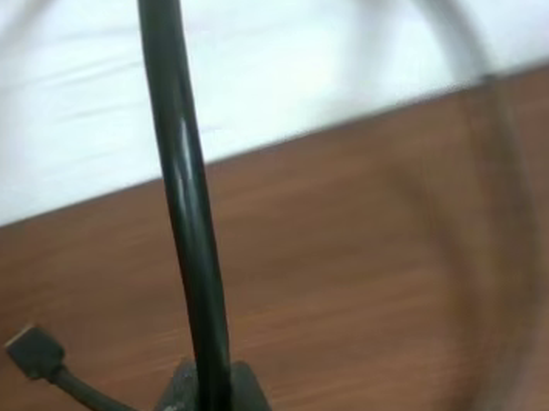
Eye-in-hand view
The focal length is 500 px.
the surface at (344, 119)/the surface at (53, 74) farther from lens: the surface at (344, 119)
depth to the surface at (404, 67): 25 cm
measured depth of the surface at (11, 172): 22 cm
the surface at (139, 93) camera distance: 21 cm
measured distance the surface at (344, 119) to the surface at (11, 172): 16 cm
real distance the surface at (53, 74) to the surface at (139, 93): 4 cm
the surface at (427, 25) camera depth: 23 cm
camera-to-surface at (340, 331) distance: 21 cm
